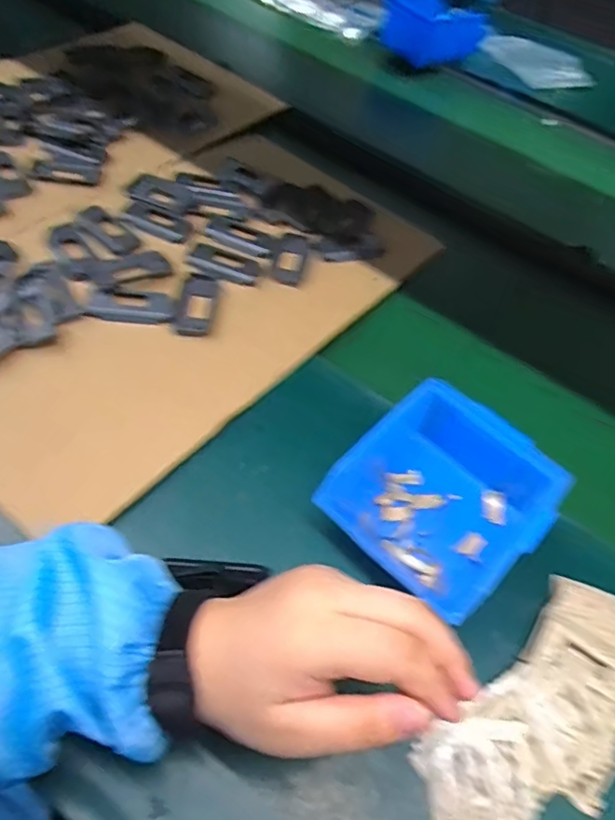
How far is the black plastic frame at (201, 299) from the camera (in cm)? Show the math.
Edge pixels: (205, 275), (188, 336)
Physical span ≈ 5.8 cm
Span in the image = √((205 - 188)² + (336 - 275)²) = 63 px
Focal length ≈ 580 px
Distance = focal length × physical span / span in the image = 580 × 5.8 / 63 = 53.4 cm
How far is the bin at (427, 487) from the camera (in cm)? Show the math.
Edge pixels: (380, 419), (532, 551)
Physical span ≈ 14.4 cm
Span in the image = √((532 - 380)² + (551 - 419)²) = 201 px
Distance = focal length × physical span / span in the image = 580 × 14.4 / 201 = 41.6 cm
